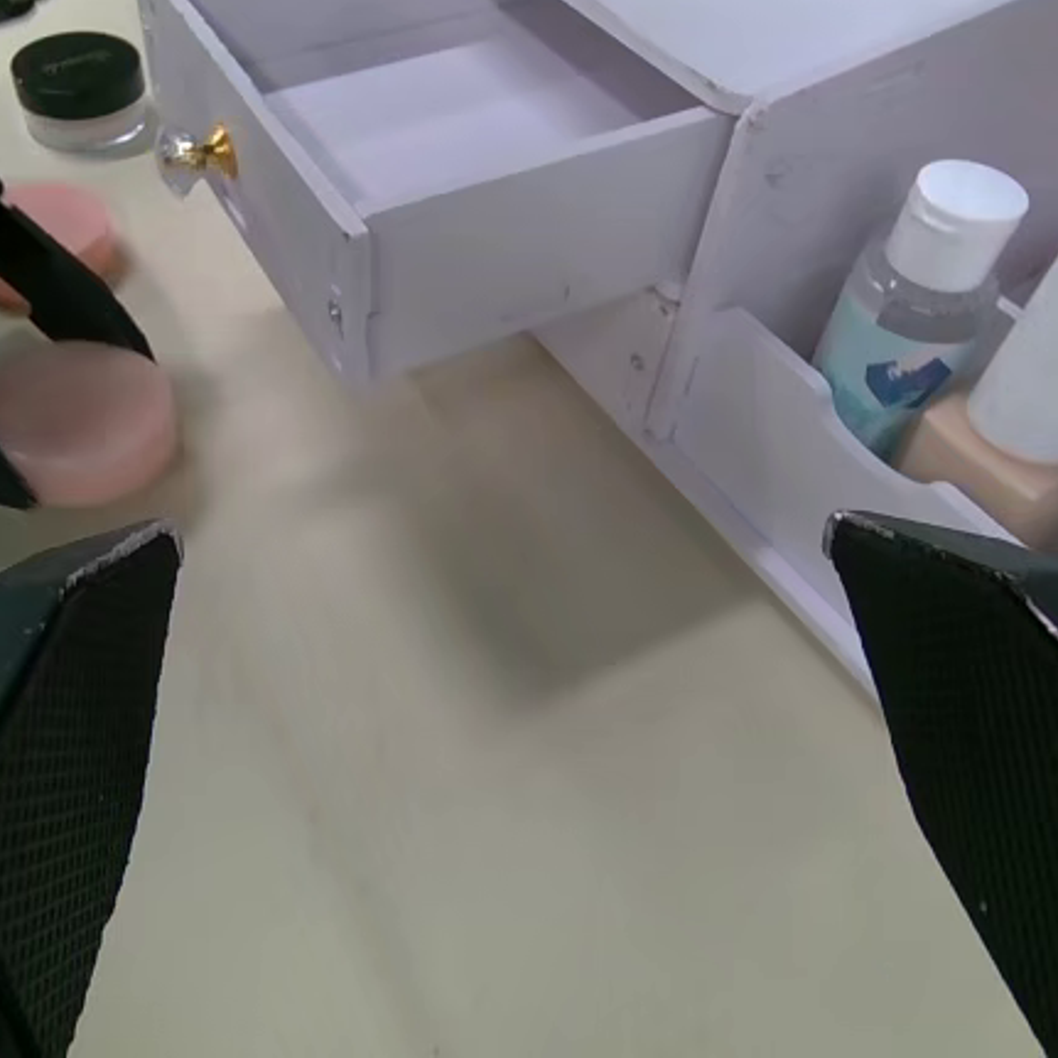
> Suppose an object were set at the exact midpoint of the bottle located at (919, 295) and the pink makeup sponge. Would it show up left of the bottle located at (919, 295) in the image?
Yes
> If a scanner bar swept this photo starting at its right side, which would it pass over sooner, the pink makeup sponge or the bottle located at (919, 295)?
The bottle
